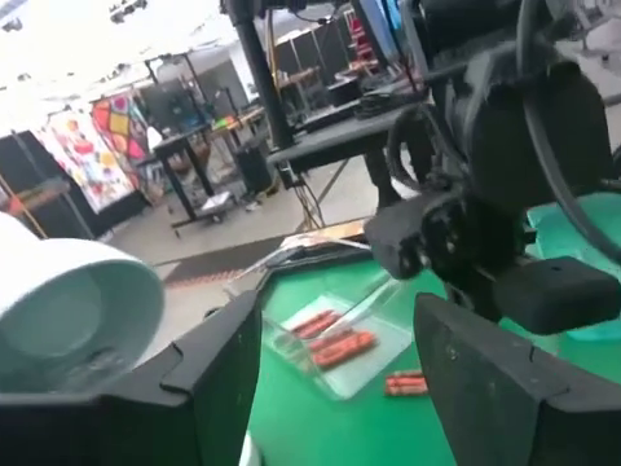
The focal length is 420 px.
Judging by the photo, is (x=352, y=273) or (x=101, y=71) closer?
(x=352, y=273)

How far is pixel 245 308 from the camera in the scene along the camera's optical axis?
0.092 m

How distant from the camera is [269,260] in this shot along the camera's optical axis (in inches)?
31.85

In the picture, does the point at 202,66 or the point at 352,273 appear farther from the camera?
the point at 202,66

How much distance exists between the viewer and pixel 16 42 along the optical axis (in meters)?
4.393

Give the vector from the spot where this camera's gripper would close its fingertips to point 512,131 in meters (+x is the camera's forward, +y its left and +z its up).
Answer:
(0.088, -0.087, 0.068)

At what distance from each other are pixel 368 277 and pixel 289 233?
2.702 m

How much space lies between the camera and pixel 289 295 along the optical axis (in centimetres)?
69.4

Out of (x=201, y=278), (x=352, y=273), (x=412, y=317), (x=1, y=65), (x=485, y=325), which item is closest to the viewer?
(x=485, y=325)

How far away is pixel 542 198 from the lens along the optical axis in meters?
0.207

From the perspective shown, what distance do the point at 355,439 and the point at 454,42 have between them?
1.130ft

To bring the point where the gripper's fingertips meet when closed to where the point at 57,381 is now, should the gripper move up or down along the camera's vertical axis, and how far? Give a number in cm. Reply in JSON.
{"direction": "down", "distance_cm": 8.4}

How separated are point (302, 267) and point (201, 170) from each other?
12.858 feet

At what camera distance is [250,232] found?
144.43 inches

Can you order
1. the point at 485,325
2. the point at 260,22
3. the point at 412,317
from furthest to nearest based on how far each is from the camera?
the point at 260,22
the point at 412,317
the point at 485,325

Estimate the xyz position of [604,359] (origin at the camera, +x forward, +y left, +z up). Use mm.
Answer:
(373, -261, -112)

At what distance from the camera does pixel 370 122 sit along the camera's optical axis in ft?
3.270

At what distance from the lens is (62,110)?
470.2 centimetres

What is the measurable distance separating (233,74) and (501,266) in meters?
5.251

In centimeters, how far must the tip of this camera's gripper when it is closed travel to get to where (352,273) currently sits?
57.6

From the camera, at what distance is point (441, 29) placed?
25.0 centimetres

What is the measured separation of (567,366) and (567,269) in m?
0.199

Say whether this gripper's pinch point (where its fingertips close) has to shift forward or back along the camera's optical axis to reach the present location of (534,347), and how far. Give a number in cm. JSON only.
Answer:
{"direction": "back", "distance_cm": 3.6}

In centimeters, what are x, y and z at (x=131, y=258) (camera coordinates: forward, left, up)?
(25.5, 11.1, -1.6)

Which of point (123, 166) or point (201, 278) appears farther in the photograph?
point (123, 166)

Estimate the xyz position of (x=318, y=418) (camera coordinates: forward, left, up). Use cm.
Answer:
(43.4, -0.9, -19.4)

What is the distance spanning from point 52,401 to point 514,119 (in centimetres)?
21.0
